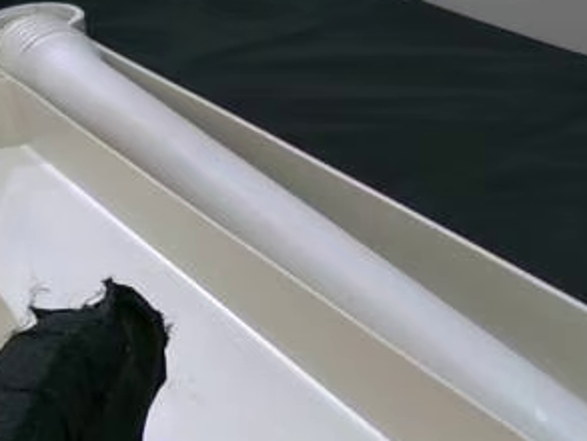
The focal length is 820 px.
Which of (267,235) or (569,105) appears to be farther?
(569,105)

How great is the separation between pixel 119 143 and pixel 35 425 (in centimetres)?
30.5

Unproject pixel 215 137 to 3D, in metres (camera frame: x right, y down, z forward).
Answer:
(-0.033, -0.035, 0.357)

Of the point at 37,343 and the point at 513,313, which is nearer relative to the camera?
the point at 37,343

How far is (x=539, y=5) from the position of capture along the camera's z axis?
55.0 centimetres

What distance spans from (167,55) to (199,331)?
276mm

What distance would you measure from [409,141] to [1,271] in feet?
0.66

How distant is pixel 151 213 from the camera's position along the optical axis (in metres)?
0.33

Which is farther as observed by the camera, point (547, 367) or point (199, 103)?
point (199, 103)

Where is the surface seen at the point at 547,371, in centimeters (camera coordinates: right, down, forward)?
(7.6, 4.5, 23.8)

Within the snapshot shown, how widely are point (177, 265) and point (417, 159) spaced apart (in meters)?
0.14

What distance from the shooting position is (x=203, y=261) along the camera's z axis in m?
0.30

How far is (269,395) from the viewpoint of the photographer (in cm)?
24.7

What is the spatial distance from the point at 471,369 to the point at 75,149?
216 mm

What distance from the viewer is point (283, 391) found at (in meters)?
0.25

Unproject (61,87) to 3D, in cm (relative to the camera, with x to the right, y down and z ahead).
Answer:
(-11.0, -6.3, 40.3)

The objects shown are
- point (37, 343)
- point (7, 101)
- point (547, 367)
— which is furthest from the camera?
point (7, 101)

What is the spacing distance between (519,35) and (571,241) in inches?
10.07

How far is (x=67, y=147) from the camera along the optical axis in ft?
1.22

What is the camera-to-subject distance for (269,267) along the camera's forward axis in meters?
0.28

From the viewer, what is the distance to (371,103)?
45.0 centimetres

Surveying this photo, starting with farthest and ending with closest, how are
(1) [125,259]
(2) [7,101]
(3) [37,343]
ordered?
(2) [7,101], (1) [125,259], (3) [37,343]

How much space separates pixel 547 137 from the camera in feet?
1.36
